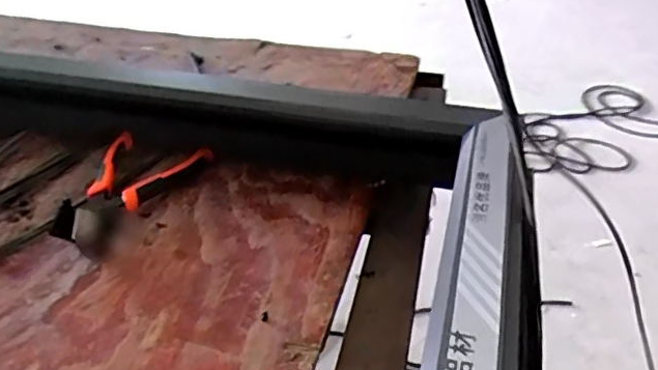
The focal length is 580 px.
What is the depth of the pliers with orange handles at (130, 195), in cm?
54.5
